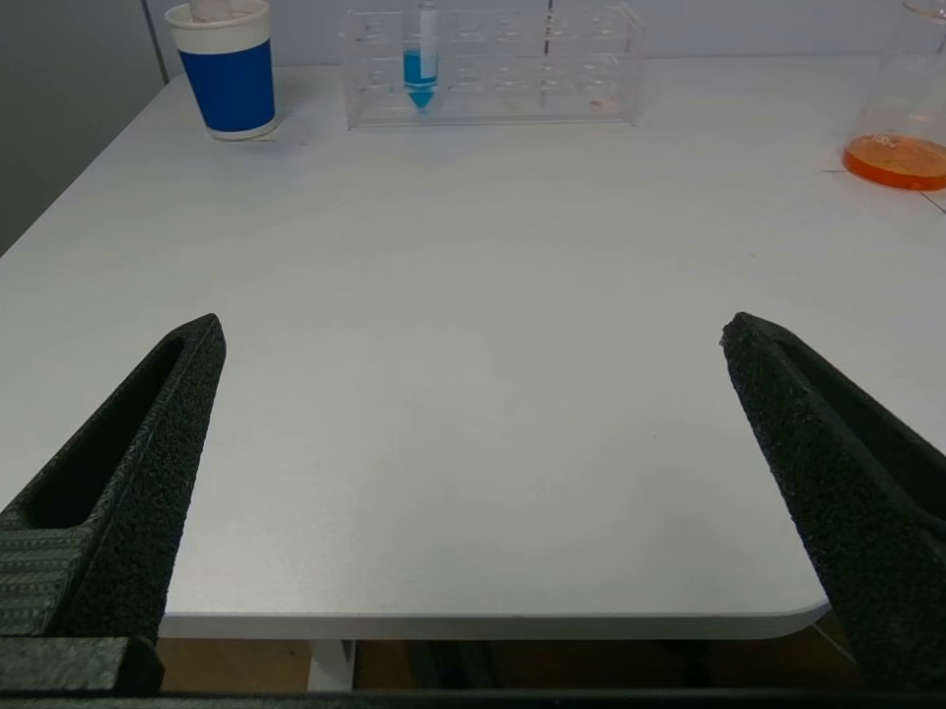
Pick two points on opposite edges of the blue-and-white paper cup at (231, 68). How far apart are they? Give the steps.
Physical size ≈ 6.6 cm
Opposite edges: (185, 72), (271, 66)
Size in the image = sqrt((271 - 185)^2 + (72 - 66)^2) = 86 px
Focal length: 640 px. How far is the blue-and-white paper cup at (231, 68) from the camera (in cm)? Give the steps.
Depth = focal length * physical size / size in the image = 640 * 6.6 / 86 = 49.1 cm
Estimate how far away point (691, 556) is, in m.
0.226
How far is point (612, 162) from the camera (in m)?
0.465
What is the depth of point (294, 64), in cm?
68.5
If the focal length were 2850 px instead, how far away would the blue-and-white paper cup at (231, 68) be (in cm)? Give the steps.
Depth = focal length * physical size / size in the image = 2850 * 6.6 / 86 = 218.7 cm
